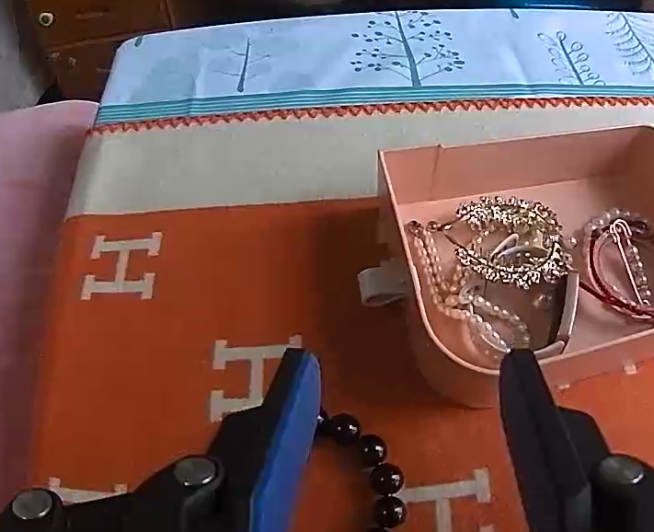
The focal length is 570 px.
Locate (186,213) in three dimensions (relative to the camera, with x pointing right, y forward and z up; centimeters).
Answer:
(-8.7, 34.0, 3.1)

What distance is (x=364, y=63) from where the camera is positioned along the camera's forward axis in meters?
0.406

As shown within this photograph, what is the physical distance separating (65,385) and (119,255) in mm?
85

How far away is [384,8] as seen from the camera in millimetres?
1188

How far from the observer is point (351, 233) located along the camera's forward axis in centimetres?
32.5

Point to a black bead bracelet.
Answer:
(371,495)

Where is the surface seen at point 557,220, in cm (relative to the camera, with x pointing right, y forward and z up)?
(13.7, 31.6, 2.6)

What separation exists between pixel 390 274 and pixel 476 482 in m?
0.110

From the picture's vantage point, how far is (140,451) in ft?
0.870

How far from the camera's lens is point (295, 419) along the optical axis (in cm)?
10.3

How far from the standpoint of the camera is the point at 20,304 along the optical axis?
0.460 metres

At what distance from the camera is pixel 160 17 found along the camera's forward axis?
1.118 meters

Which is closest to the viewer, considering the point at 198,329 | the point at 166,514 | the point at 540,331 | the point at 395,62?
the point at 166,514

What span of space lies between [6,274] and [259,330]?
12.77 inches

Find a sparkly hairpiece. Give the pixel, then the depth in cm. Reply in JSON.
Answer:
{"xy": [509, 228], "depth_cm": 30.1}

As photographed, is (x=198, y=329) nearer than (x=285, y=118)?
Yes

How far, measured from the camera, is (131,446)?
10.50 inches

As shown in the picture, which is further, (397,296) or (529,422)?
(397,296)

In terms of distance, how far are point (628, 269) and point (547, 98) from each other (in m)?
0.155
